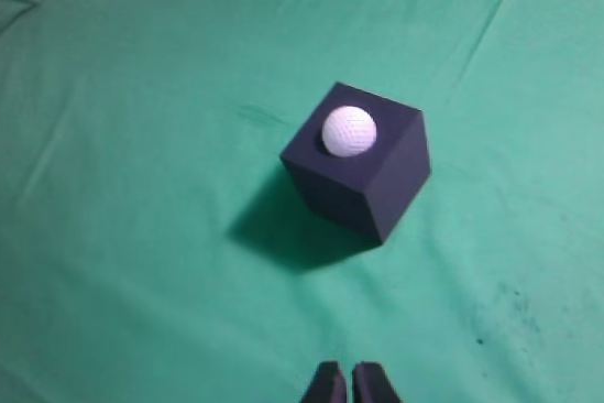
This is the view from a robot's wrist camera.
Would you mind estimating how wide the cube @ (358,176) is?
about 110 mm
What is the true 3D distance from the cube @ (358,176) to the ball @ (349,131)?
about 34 mm
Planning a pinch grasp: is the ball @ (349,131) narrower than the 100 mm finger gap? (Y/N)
Y
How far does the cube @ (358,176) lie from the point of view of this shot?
about 385 mm
